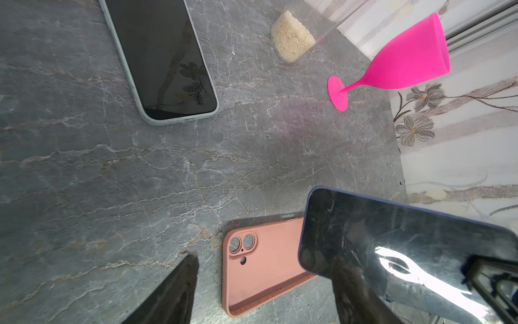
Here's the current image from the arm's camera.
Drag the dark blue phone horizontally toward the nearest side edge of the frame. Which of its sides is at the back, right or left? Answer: left
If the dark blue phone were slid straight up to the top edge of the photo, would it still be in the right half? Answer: yes
